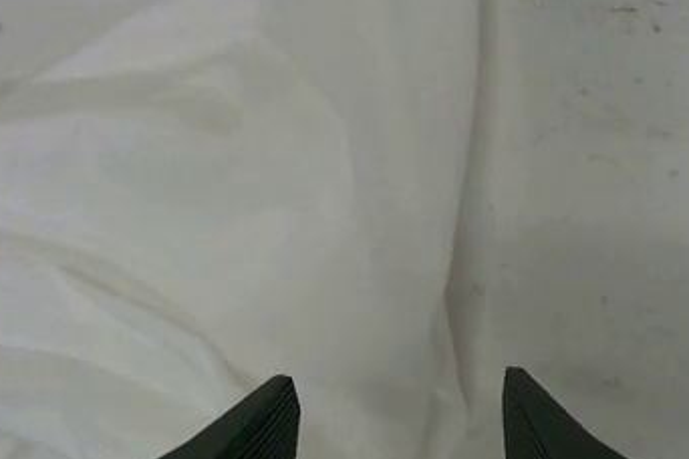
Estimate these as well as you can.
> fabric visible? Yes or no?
yes
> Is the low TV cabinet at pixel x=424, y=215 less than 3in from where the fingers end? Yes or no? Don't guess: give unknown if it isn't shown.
unknown
